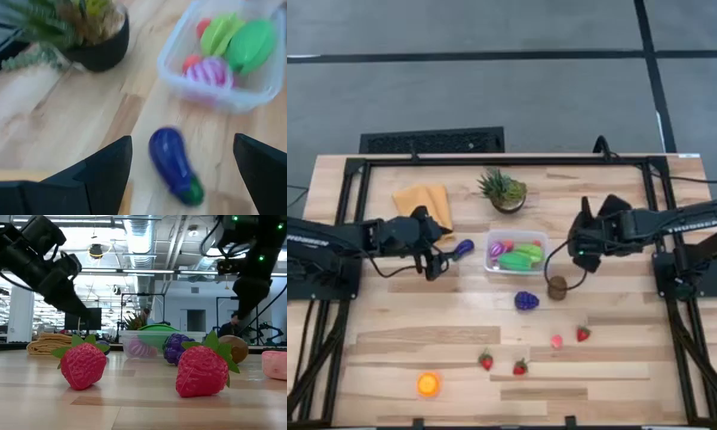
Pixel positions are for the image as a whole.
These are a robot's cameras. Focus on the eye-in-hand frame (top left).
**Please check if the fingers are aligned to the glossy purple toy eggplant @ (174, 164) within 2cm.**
no

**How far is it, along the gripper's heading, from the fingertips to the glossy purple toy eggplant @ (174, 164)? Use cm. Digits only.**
4.4

